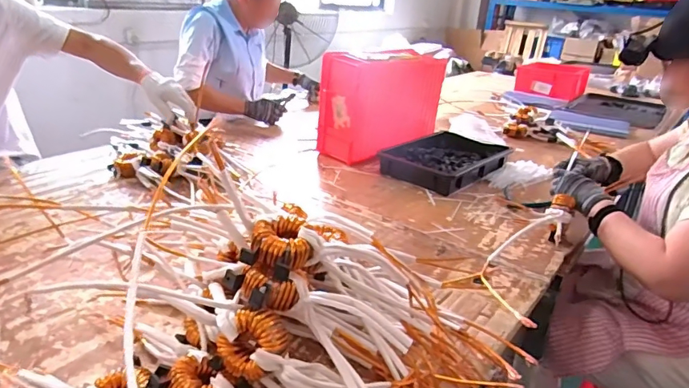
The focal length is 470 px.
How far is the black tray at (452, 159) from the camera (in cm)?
136.9
